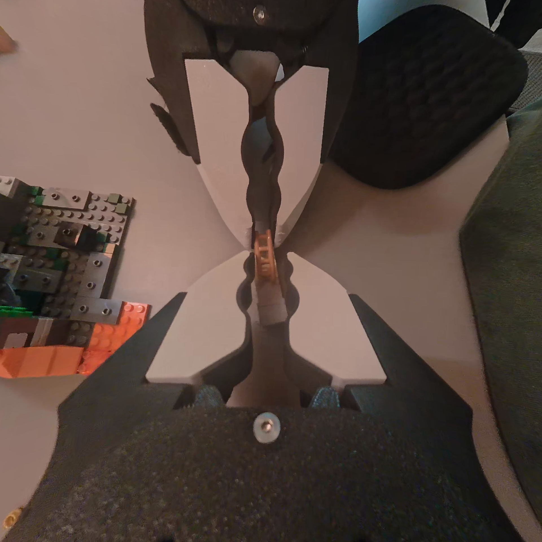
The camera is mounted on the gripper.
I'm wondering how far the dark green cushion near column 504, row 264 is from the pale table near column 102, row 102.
Somewhere around 338 millimeters.

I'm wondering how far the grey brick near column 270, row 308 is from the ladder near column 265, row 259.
Somewhere around 31 millimeters.

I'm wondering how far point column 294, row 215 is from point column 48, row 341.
Somewhere around 171 millimeters.

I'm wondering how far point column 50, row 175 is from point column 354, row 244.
Somewhere around 253 millimeters.

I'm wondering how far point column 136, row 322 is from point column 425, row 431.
Somewhere around 162 millimeters.

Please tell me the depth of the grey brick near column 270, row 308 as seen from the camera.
Somewhere near 131 millimeters.

